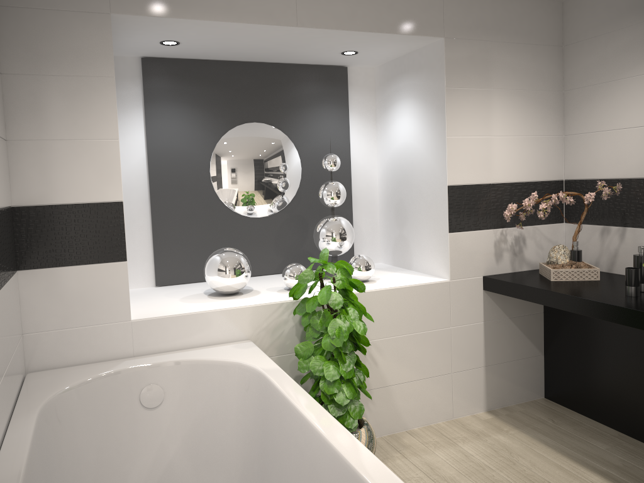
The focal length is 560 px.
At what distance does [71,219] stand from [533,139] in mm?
2671

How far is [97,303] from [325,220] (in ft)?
4.77

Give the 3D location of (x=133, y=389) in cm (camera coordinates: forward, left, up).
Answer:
(246, 84, -74)

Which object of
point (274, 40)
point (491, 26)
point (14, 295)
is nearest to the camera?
point (14, 295)

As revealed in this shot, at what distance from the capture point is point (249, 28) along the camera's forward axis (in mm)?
2830

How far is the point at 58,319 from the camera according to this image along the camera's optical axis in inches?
97.7

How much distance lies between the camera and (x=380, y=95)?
154 inches

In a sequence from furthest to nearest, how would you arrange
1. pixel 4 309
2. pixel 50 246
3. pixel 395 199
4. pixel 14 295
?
pixel 395 199 > pixel 50 246 > pixel 14 295 > pixel 4 309

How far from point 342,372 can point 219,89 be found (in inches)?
76.3

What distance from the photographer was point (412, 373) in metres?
3.22

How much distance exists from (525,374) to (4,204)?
306 centimetres

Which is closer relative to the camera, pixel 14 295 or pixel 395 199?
pixel 14 295

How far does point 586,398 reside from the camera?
3303mm

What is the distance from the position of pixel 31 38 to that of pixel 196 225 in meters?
1.46

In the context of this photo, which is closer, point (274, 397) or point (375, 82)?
point (274, 397)

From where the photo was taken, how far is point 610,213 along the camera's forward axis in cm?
328

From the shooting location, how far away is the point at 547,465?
2.79 metres

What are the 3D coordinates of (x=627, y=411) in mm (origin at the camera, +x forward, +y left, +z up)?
(3047, -1672, -1030)

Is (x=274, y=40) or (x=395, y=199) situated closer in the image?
(x=274, y=40)

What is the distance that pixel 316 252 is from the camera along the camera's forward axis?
383cm

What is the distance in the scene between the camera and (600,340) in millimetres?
3181

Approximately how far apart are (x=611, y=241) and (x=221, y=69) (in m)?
2.59

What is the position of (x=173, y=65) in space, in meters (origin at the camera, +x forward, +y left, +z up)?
(3.40, 0.91, 0.96)
